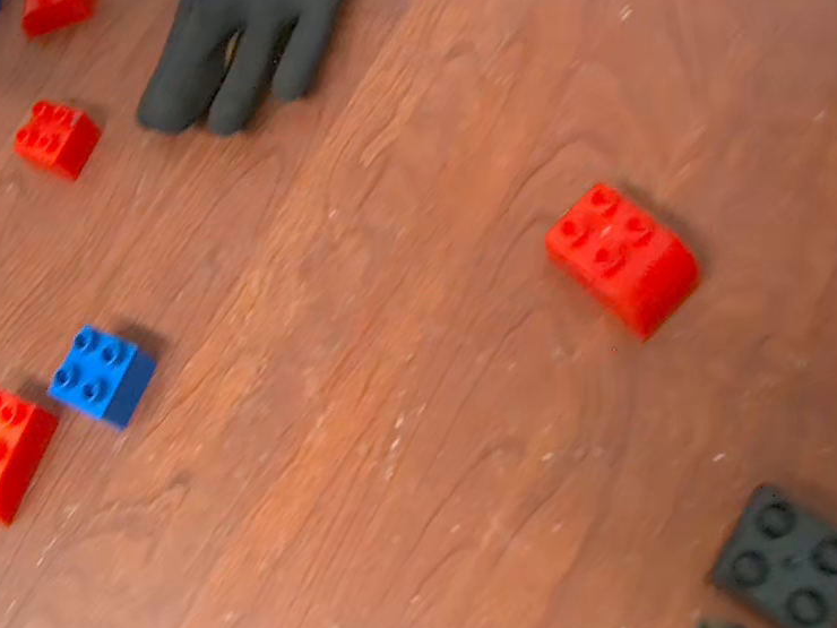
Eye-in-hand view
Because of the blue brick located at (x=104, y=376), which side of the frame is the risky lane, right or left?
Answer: Left.
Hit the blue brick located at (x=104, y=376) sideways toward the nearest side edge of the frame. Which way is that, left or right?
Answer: Left.
